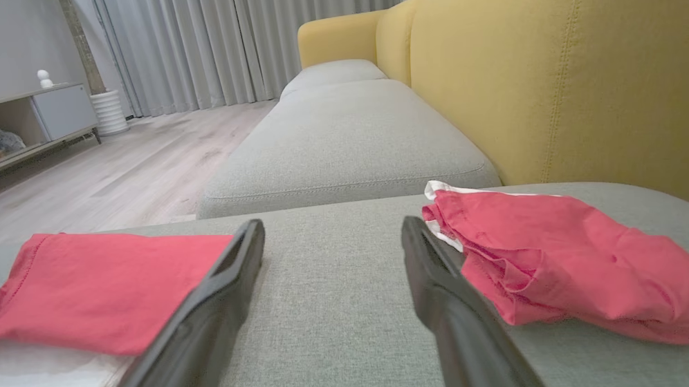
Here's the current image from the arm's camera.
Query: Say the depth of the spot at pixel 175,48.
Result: 3.378 metres.
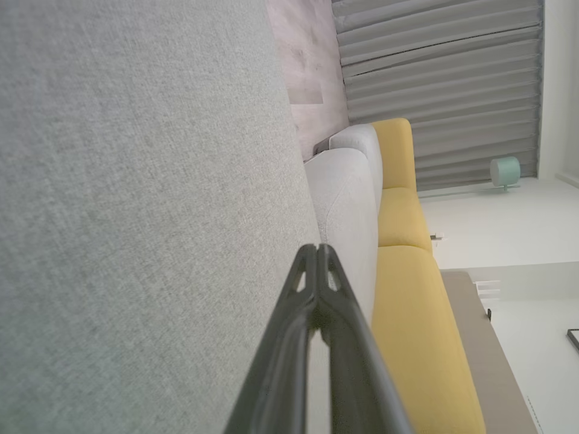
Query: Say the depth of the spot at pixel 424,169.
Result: 3.454 metres.
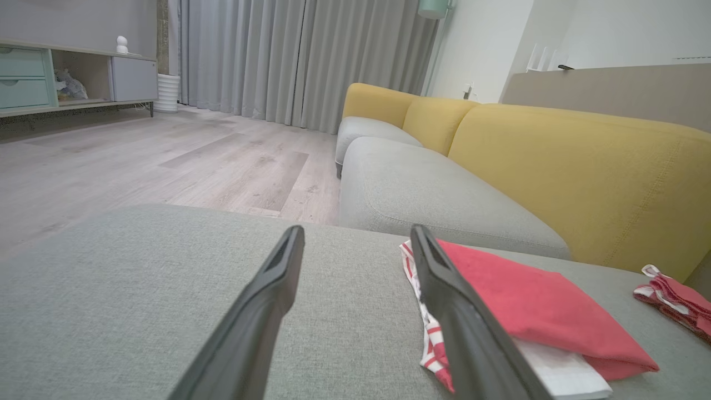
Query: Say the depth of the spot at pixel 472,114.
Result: 1.463 metres.
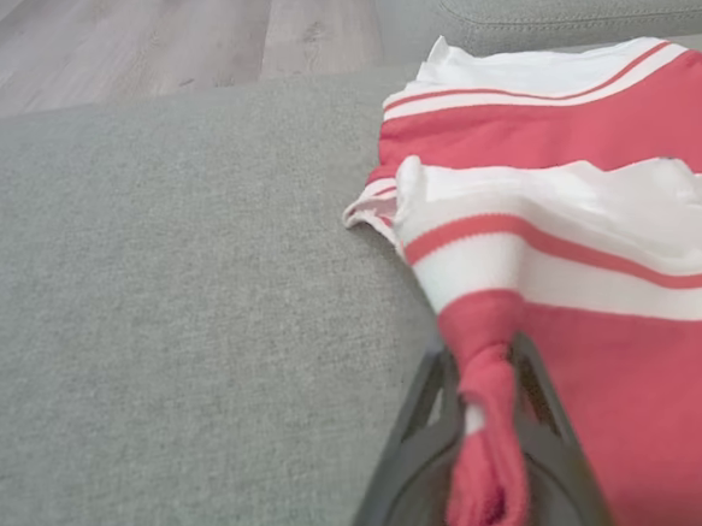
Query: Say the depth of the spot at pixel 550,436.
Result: 0.072 metres.
